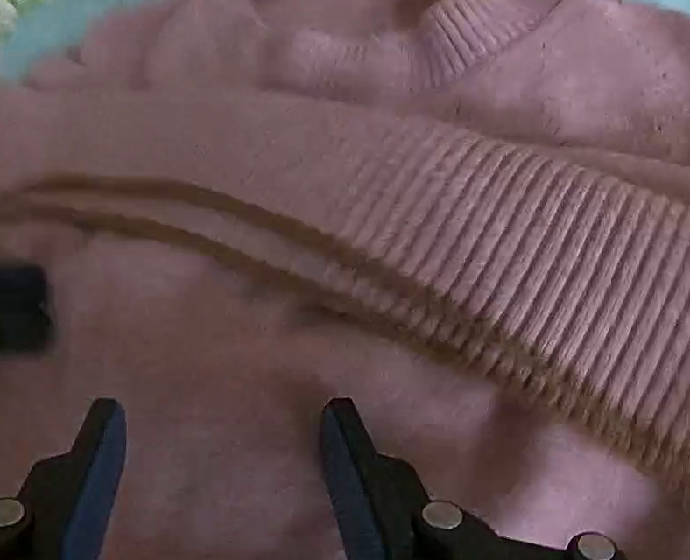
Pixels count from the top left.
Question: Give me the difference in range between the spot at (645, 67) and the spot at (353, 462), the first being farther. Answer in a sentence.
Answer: The distance from the camera to the spot at (645, 67) minus the distance to the spot at (353, 462) comes out to 7.0 centimetres.

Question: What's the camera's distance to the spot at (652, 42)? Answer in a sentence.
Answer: Judging by eye, the spot at (652, 42) is 16.8 centimetres from the camera.

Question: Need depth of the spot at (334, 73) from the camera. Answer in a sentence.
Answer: The camera's distance to the spot at (334, 73) comes out to 19.8 centimetres.

